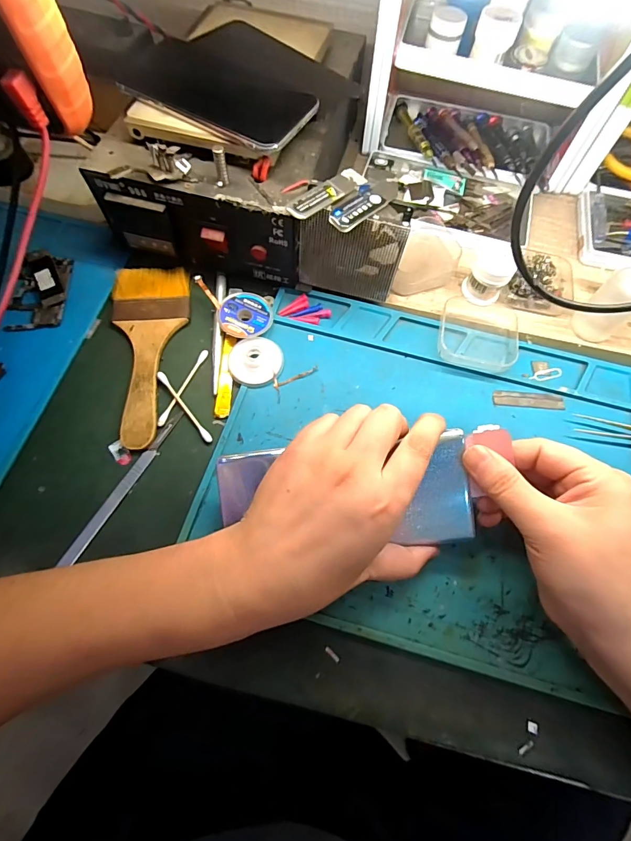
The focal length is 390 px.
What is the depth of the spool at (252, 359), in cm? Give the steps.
Edges: (228, 361), (283, 361)
True span ~ 4.5 cm
Span in the image = 283 - 228 = 55 px
Depth = focal length * true span / span in the image = 390 * 4.5 / 55 = 31.9 cm
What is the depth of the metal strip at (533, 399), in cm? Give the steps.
Edges: (492, 398), (564, 403)
True span ~ 5.8 cm
Span in the image = sqrt((564 - 492)**2 + (403 - 398)**2) = 72 px
Depth = focal length * true span / span in the image = 390 * 5.8 / 72 = 31.4 cm
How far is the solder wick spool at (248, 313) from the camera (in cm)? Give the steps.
Edges: (217, 316), (273, 316)
True span ~ 4.7 cm
Span in the image = 273 - 217 = 56 px
Depth = focal length * true span / span in the image = 390 * 4.7 / 56 = 32.7 cm
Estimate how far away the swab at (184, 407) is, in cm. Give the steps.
Edges: (157, 372), (211, 443)
True span ~ 6.8 cm
Span in the image = sqrt((211 - 157)**2 + (443 - 372)**2) = 89 px
Depth = focal length * true span / span in the image = 390 * 6.8 / 89 = 29.8 cm
